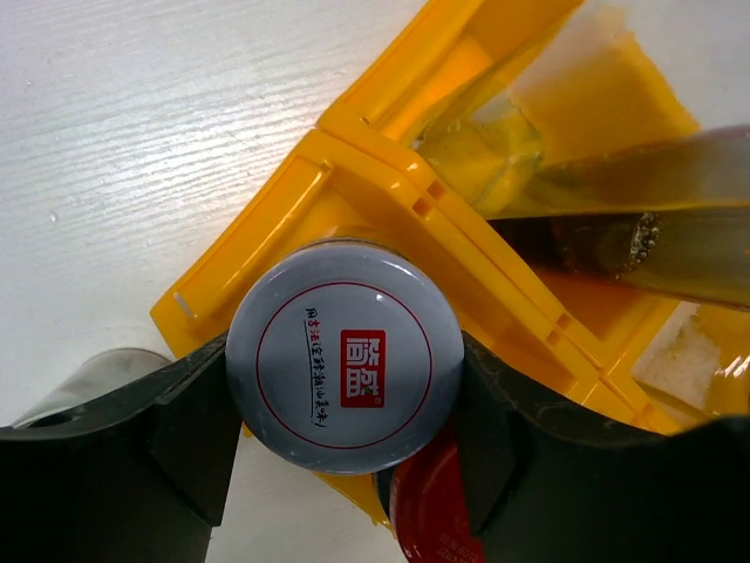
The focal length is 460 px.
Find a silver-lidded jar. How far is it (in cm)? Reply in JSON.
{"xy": [345, 345], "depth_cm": 11.5}
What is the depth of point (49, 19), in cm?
21.4
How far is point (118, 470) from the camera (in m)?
0.07
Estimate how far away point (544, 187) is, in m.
0.21
